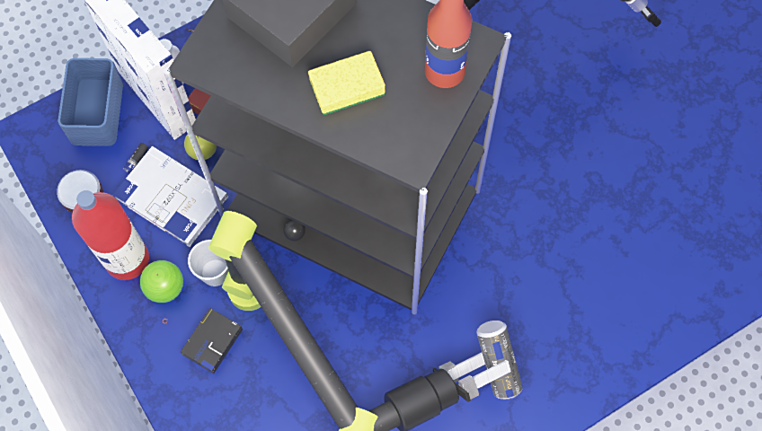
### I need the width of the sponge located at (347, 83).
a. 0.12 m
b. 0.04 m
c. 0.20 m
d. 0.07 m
d

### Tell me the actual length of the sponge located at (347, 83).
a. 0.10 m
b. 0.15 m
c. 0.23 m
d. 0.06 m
a

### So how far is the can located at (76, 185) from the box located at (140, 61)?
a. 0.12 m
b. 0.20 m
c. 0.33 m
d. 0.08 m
c

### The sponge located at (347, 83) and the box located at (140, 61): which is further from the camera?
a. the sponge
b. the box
b

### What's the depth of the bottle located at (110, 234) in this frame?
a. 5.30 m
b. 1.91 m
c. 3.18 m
b

